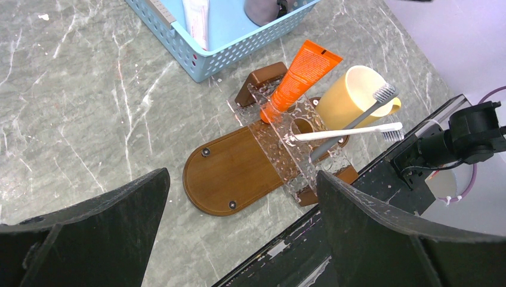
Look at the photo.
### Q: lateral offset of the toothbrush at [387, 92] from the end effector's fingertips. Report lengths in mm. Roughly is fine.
138 right

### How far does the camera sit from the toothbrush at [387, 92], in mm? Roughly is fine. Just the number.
251

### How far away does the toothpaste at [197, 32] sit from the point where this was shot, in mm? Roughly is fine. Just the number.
408

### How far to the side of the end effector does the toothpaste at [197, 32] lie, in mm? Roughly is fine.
84 left

